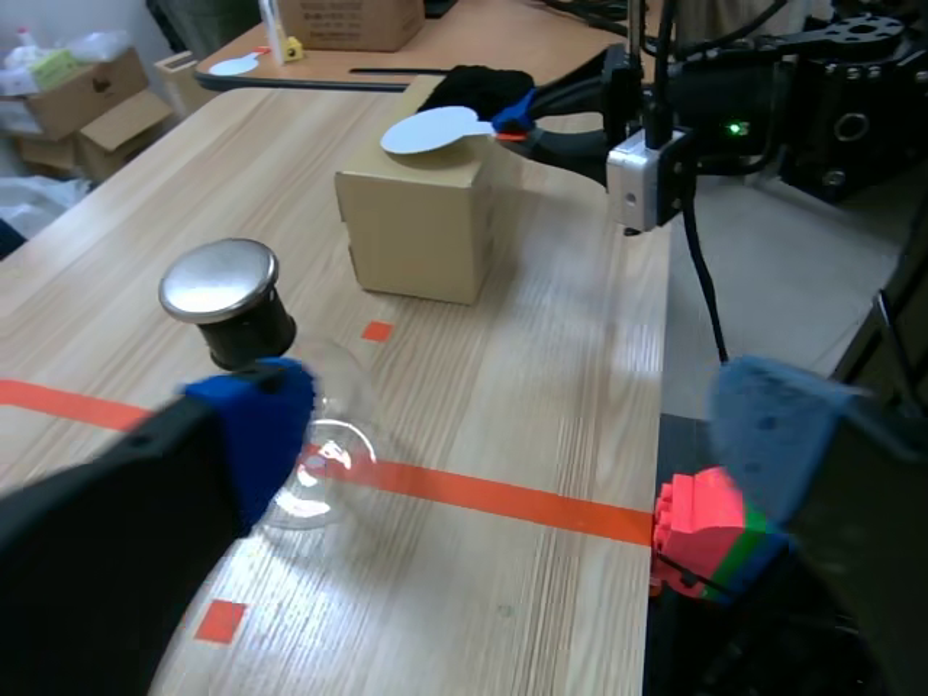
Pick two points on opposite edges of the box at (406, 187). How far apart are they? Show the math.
Real size ≈ 13.1 cm
Opposite edges: (360, 147), (492, 260)
Size in pixels = √((492 − 360)² + (260 − 147)²) = 174 px
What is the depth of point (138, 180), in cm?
61.1
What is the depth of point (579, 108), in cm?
34.0
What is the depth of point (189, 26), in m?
1.874
